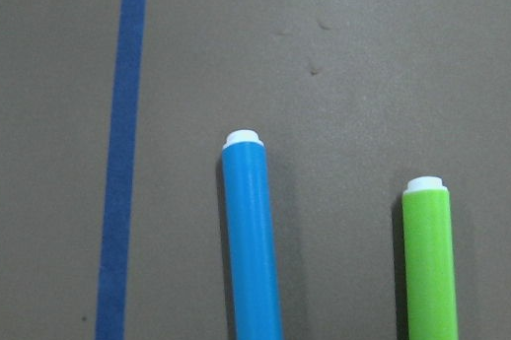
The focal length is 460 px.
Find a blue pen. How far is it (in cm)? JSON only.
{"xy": [252, 242], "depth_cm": 15.4}
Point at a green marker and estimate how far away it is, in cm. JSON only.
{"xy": [433, 333], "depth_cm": 15.0}
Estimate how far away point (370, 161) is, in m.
0.175
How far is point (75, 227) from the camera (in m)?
0.168
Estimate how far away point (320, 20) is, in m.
0.188
